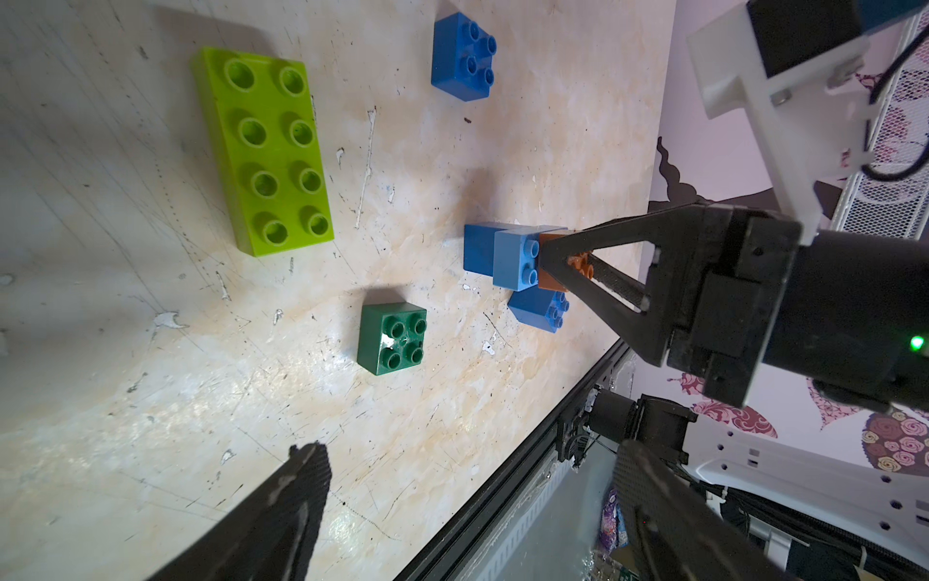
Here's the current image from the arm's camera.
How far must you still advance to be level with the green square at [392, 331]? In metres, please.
0.081
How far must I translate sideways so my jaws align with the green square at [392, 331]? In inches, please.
1.6 left
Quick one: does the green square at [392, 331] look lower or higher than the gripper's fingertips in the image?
higher
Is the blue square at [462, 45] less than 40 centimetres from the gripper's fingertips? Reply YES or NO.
YES
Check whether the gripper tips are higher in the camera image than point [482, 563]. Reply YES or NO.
YES
